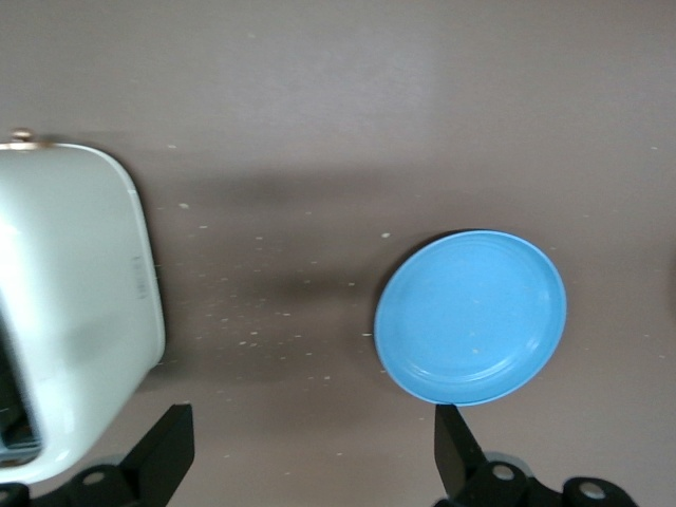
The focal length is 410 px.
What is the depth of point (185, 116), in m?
0.36
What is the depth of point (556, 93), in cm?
37.8
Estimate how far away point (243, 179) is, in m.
0.38
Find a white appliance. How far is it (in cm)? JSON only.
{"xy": [63, 317], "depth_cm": 26.0}
